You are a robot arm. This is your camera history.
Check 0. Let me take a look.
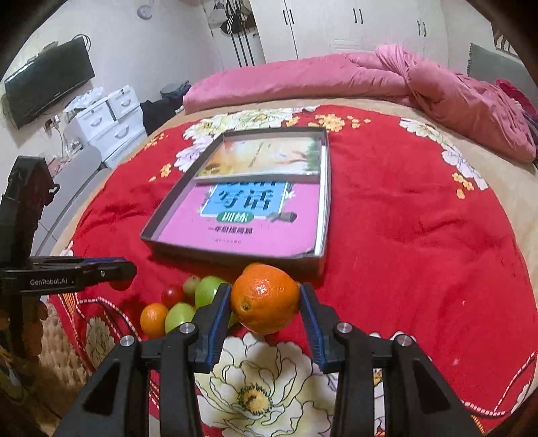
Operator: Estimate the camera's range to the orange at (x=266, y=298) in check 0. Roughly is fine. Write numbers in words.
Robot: four inches
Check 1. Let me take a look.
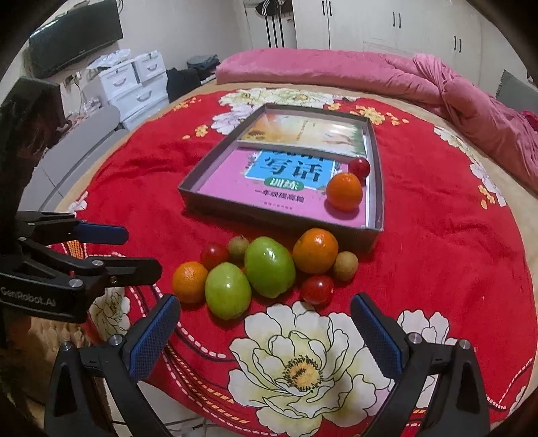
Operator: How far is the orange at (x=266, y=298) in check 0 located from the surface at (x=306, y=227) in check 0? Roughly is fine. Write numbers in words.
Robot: six inches
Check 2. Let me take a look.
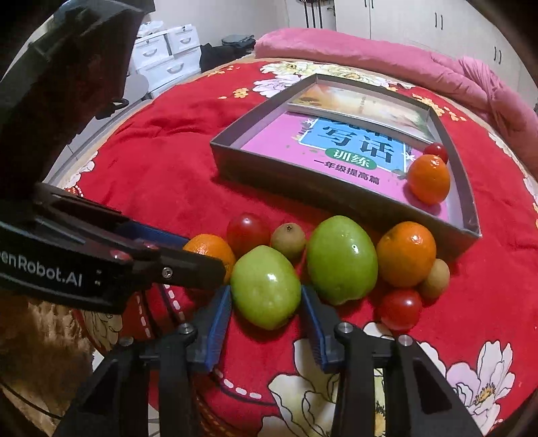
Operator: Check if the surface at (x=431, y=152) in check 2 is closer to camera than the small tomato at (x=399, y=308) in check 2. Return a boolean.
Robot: false
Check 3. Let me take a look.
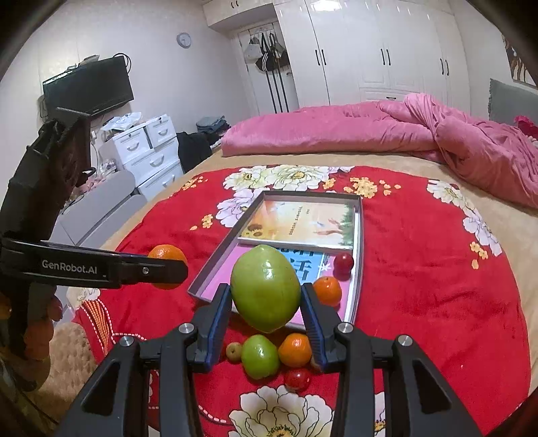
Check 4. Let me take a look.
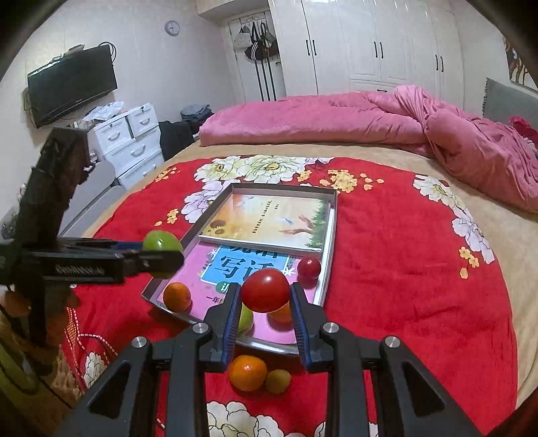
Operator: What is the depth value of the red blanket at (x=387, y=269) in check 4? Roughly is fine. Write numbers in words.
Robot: ten inches
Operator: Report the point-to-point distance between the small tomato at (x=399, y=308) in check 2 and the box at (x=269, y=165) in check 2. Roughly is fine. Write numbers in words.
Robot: five inches
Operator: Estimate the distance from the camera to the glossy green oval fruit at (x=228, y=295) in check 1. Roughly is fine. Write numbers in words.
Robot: six inches
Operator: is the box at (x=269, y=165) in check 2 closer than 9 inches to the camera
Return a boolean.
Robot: true
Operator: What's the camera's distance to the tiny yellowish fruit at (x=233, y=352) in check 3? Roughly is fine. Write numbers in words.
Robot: nine inches
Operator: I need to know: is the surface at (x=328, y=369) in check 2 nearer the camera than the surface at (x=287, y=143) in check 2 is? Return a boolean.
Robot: true
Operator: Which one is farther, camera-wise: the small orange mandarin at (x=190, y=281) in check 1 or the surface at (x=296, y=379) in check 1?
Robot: the small orange mandarin at (x=190, y=281) in check 1
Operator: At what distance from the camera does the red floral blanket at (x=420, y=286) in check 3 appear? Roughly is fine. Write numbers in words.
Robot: nine inches
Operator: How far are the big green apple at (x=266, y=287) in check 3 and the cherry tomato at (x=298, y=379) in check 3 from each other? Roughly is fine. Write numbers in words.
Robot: six inches
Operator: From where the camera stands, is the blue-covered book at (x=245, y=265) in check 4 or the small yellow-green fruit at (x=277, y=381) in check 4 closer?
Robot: the small yellow-green fruit
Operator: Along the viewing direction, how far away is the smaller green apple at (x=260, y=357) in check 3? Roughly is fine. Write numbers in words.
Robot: eight inches
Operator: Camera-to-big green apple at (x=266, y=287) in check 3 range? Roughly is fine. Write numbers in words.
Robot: four inches
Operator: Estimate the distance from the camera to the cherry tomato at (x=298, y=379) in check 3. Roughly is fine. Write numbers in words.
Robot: seven inches
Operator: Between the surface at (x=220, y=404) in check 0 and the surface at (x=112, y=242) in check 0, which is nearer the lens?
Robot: the surface at (x=220, y=404) in check 0
